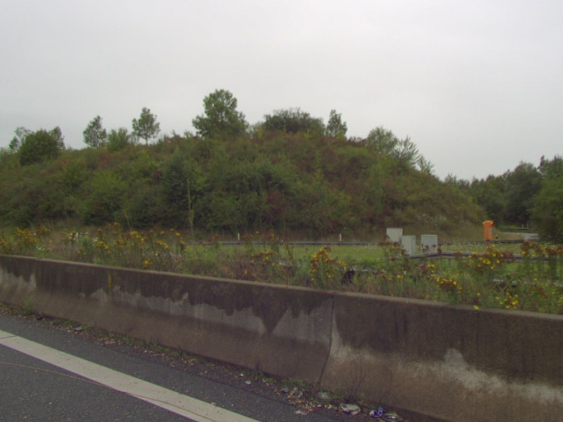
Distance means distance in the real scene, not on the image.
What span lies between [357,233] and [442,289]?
181ft

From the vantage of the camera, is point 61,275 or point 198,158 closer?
point 61,275

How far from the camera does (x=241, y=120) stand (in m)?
78.5

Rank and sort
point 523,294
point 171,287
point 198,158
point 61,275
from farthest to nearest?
point 198,158
point 61,275
point 171,287
point 523,294

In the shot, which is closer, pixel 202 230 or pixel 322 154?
pixel 202 230

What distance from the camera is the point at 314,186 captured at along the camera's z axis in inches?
2439

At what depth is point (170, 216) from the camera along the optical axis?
57353 mm

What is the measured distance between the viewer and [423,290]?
5.15m

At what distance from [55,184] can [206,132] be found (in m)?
20.9

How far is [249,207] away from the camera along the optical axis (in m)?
57.1

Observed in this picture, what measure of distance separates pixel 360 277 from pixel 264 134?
71.7 metres

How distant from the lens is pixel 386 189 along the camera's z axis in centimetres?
6446

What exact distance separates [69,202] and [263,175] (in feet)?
78.8

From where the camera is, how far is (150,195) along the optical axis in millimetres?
59262

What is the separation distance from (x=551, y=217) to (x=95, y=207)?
147 feet

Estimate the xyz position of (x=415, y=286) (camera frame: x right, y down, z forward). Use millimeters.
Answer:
(1273, 697, 5392)

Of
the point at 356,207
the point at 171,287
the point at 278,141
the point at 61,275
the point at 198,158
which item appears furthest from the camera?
the point at 278,141

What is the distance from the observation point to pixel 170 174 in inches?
2283

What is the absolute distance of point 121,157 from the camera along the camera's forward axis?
238 feet

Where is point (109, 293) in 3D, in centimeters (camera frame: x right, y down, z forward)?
(-223, 103, 716)

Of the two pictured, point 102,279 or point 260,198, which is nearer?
point 102,279

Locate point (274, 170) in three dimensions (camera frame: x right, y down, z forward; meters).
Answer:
(-0.82, -4.30, 61.24)

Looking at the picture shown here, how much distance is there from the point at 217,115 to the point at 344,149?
1785 centimetres
